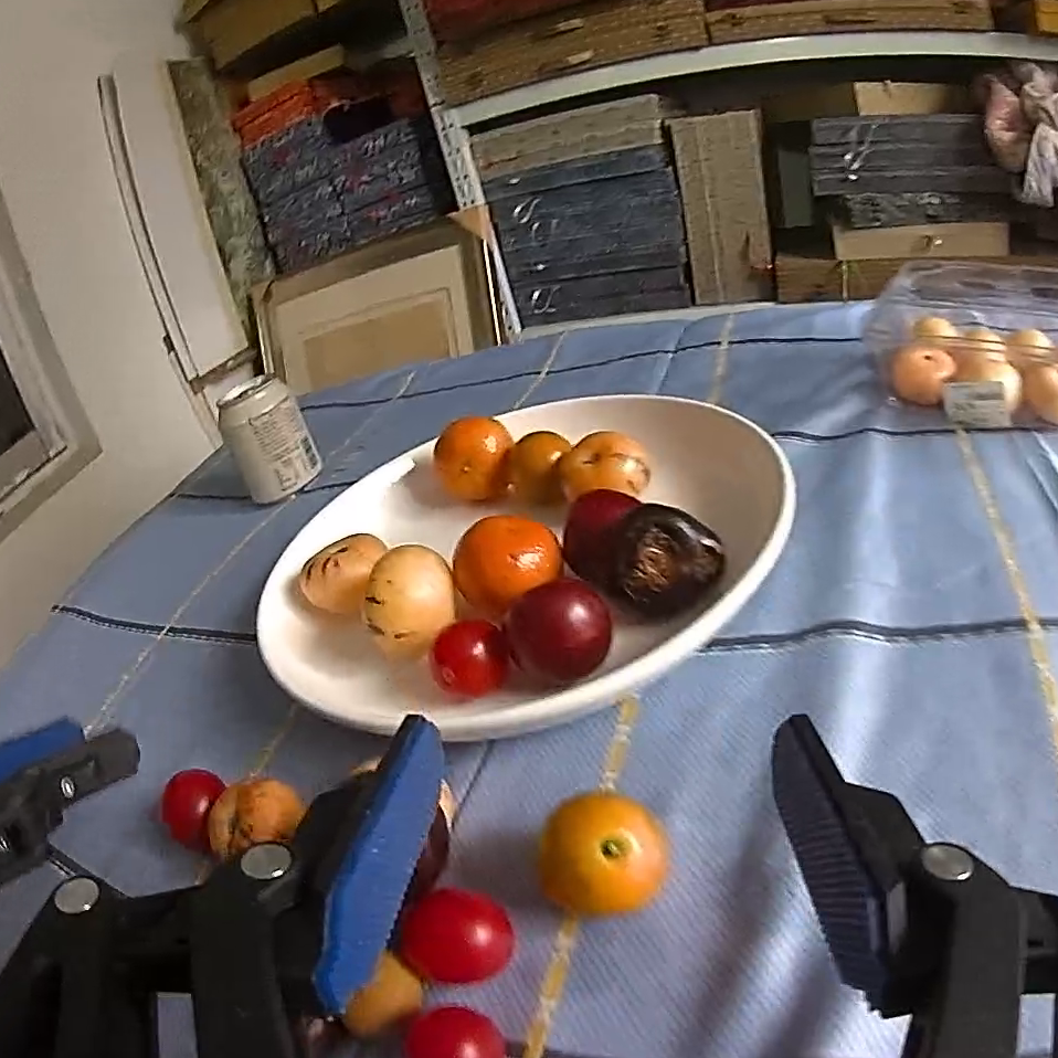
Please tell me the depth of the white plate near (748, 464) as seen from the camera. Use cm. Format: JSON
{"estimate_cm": 32}

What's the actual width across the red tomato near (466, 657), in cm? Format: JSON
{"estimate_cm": 3}

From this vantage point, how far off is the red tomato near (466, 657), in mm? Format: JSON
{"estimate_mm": 243}

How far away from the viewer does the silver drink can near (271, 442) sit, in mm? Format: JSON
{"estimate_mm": 460}

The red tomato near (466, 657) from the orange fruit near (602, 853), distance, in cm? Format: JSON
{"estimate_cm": 10}

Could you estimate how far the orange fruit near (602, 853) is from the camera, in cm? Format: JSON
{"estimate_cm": 17}

